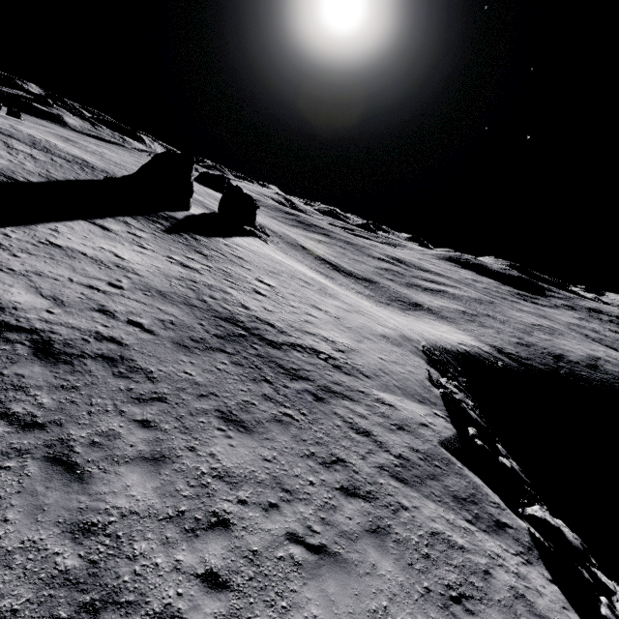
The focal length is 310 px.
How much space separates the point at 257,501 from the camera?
7551 millimetres

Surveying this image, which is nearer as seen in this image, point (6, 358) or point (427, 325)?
point (6, 358)

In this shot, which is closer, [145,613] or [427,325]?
[145,613]

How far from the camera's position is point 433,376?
2128 cm

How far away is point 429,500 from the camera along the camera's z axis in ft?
32.1

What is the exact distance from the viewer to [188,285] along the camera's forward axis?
17.4m

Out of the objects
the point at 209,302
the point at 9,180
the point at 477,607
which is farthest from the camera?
the point at 9,180

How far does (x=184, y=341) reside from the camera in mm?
12414

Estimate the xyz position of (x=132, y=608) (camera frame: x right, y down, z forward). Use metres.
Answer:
(-2.89, 4.91, 5.07)

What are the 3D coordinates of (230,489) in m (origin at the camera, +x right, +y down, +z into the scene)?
(-1.93, 4.41, 7.56)

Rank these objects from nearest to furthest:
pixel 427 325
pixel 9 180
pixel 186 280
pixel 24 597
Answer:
pixel 24 597 < pixel 186 280 < pixel 9 180 < pixel 427 325

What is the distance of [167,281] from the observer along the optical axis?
662 inches

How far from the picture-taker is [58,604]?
4793mm

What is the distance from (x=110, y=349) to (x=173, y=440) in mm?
4303

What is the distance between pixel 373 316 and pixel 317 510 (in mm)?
24826

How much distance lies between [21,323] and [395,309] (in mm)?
61101

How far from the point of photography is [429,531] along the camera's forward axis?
856cm

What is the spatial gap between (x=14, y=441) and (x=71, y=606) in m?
3.65

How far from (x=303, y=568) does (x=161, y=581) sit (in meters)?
2.80

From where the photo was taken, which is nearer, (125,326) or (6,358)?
(6,358)

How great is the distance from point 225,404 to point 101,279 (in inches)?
366

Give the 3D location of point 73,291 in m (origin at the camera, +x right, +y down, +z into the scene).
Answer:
(-9.59, -0.73, 12.61)

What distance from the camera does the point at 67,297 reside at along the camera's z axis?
1207 centimetres
